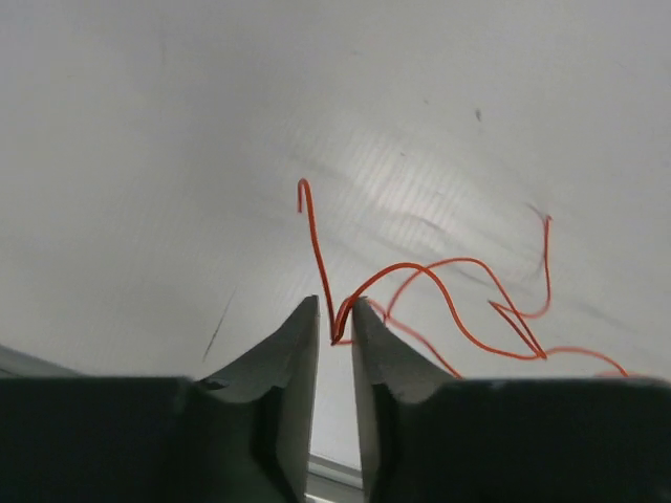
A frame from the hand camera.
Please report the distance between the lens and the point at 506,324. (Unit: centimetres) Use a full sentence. The z-distance from the camera to the point at 506,324 is 29.5 cm.
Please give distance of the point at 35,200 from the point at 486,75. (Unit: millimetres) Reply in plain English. Straight-line distance, the point at 35,200 to the point at 486,75: 277 mm.
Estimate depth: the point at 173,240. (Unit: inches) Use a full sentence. In this image, the depth of the point at 173,240 is roughly 10.1 in.
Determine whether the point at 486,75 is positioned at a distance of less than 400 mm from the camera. Yes.
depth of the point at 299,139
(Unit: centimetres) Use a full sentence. Looking through the camera, the point at 299,139 is about 24.3 cm away.
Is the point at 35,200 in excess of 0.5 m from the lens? No.
